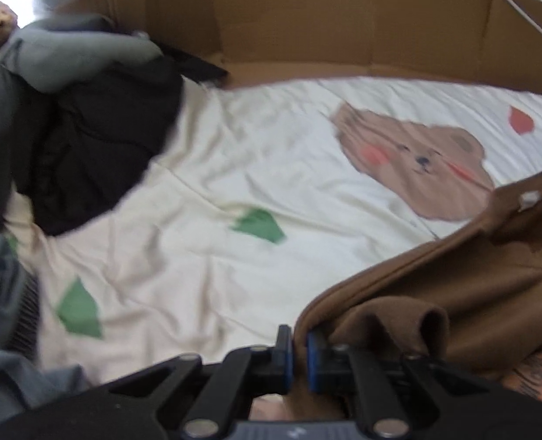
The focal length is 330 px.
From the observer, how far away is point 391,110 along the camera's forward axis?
0.419m

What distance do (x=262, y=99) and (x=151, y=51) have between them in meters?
0.205

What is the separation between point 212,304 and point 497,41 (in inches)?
24.70

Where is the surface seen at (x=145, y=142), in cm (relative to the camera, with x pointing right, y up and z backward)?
(-15.3, 9.7, -36.7)

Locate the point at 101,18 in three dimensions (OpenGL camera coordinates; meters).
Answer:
(-0.345, 0.411, -0.486)

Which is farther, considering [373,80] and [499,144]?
[373,80]

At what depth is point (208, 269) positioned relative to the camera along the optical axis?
298 millimetres

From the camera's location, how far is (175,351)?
0.250 m

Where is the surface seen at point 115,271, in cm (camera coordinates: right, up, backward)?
(-15.3, -4.7, -28.6)

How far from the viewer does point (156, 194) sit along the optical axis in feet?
1.151

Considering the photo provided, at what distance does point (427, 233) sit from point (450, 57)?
1.359 ft

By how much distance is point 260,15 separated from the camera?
521mm

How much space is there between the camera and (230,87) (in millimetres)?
543

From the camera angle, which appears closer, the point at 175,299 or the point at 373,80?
the point at 175,299

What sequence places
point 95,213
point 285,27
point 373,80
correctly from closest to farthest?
point 95,213, point 373,80, point 285,27

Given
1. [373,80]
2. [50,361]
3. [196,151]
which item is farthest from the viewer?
[373,80]

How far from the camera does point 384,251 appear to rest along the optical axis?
287 millimetres

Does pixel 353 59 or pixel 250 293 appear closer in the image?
pixel 250 293

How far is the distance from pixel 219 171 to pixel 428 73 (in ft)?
1.457

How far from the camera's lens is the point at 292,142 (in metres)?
0.393

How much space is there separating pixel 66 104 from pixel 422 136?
0.488 metres

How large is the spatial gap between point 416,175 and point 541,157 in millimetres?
234

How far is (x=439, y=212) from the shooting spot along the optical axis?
1.012 feet
